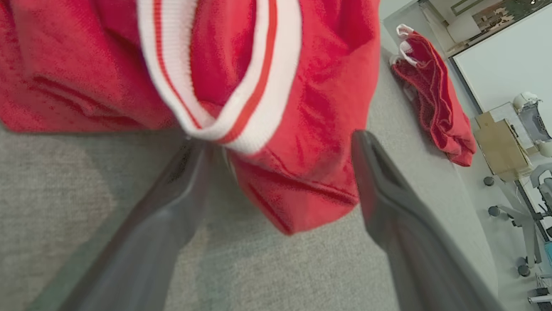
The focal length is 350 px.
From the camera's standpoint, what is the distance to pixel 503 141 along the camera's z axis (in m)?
2.715

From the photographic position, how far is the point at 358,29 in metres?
0.125

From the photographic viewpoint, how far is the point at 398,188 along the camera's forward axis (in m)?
0.083

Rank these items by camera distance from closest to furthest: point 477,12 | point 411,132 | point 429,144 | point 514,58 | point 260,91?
point 260,91 < point 411,132 < point 429,144 < point 514,58 < point 477,12

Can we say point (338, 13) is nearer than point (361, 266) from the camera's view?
Yes

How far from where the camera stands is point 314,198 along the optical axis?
115 millimetres

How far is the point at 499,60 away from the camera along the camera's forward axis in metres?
3.323

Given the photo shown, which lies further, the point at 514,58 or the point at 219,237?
the point at 514,58

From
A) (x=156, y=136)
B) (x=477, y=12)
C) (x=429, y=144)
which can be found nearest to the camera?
(x=156, y=136)

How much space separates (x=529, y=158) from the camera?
2946mm

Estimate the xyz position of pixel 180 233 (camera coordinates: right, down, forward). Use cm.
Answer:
(-2.2, 1.8, 8.1)

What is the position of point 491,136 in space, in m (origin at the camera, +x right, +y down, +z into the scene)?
(1.714, -0.149, 2.776)

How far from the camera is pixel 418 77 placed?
1.332 ft

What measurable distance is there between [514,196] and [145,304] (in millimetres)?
3093

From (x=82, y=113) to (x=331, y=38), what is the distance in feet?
0.281

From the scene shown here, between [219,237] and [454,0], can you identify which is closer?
[219,237]

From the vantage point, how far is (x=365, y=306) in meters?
0.192

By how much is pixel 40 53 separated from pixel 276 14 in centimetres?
6.8

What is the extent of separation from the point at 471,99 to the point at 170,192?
12.638 feet

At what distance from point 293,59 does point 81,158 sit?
72 millimetres

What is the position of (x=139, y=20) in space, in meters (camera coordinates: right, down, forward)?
(-0.032, -0.032, 0.078)

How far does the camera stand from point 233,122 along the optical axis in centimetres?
9.0
